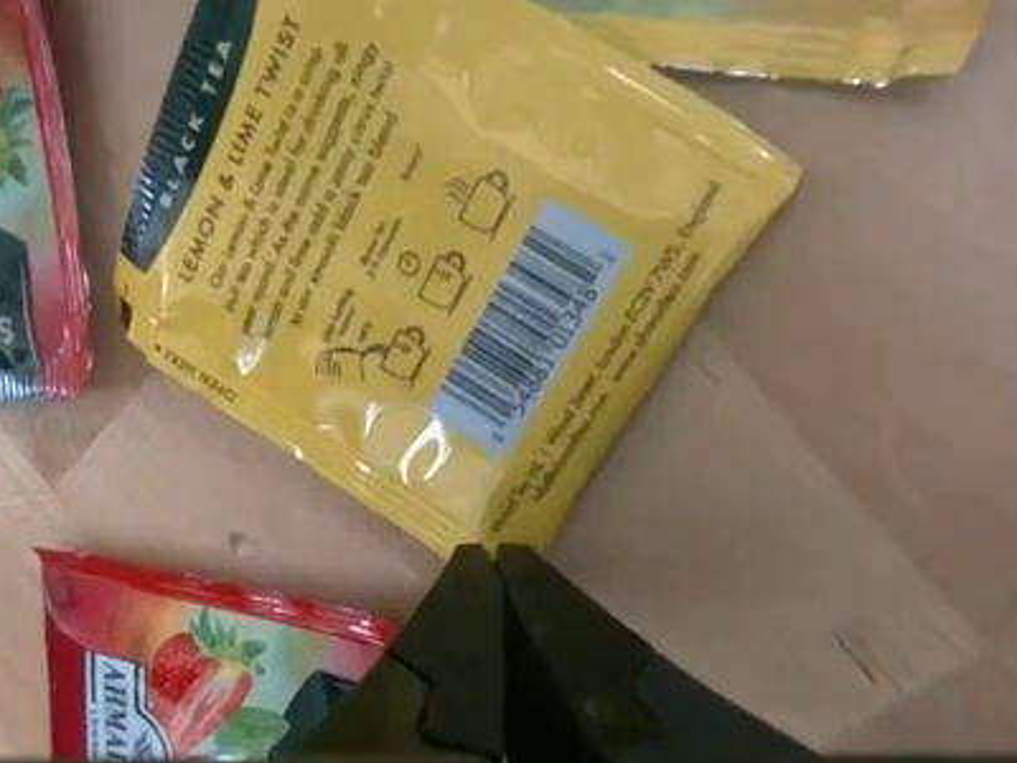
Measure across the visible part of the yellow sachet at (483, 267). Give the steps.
Actual span ≈ 7.6 cm
Edge pixels: (178, 65), (653, 380)
Apparent span = sqrt((653 - 178)^2 + (380 - 65)^2) = 570 px
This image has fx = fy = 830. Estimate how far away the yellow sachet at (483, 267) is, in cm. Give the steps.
Depth = focal length * actual span / apparent span = 830 * 7.6 / 570 = 11.1 cm
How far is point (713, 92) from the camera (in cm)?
9.5
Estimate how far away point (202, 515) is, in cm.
13.0
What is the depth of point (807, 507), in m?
0.100
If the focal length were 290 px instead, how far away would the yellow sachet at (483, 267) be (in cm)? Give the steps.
Depth = focal length * actual span / apparent span = 290 * 7.6 / 570 = 3.9 cm
